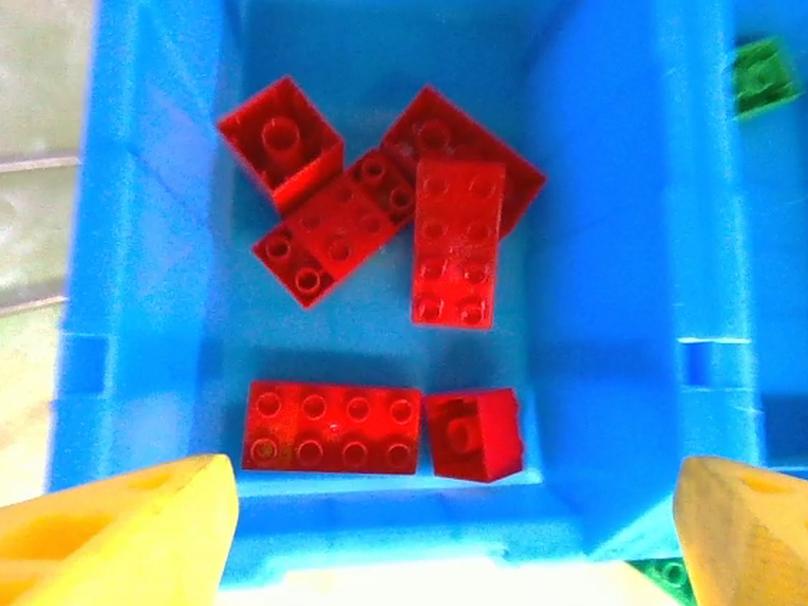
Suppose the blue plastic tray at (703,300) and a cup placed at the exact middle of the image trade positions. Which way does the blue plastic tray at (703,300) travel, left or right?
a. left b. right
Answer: a
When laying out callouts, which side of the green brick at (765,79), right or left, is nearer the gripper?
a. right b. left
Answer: b
